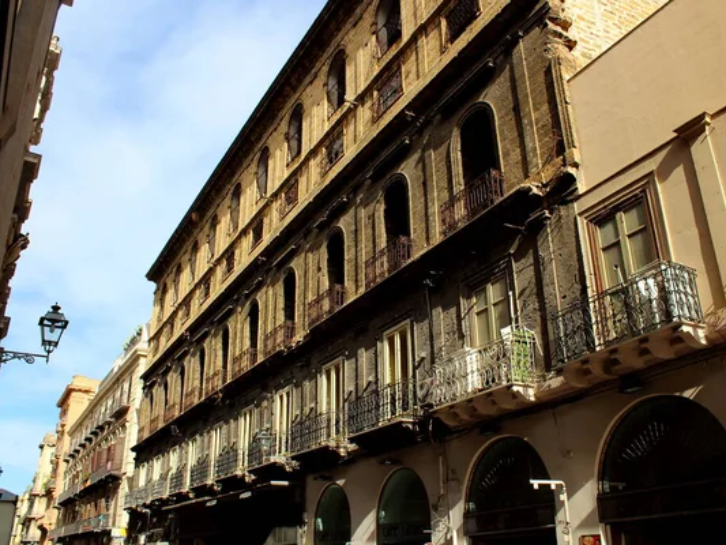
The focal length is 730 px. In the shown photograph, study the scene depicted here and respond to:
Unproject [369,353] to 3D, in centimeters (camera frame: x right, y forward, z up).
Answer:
(15, 1644, -181)

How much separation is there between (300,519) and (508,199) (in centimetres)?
986

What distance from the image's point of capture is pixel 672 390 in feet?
30.6

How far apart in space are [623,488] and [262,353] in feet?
45.3

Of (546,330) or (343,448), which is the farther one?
(343,448)

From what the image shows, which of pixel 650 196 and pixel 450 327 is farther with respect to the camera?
pixel 450 327

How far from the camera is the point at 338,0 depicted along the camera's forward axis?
2052cm

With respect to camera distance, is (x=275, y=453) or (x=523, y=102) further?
(x=275, y=453)

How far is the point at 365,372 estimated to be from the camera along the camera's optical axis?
16.4 m

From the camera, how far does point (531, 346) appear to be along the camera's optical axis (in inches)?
458

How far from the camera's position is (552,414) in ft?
36.4

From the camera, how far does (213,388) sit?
25765 mm

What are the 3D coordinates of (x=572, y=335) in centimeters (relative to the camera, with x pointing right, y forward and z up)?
(299, 1040, -90)

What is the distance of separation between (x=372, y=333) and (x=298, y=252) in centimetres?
543

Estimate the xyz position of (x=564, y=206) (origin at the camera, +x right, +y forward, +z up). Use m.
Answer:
(3.21, 11.60, 1.05)

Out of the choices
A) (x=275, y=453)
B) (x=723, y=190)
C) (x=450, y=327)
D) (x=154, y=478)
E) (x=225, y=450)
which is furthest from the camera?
(x=154, y=478)

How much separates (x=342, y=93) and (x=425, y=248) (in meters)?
7.62

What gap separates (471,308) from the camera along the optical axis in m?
13.3

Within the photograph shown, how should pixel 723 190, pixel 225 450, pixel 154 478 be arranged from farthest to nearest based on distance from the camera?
pixel 154 478 → pixel 225 450 → pixel 723 190

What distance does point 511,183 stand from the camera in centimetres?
1299

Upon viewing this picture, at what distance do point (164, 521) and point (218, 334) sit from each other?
7608 millimetres

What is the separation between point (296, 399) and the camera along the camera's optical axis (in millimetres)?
19347

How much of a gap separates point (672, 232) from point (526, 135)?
379 cm
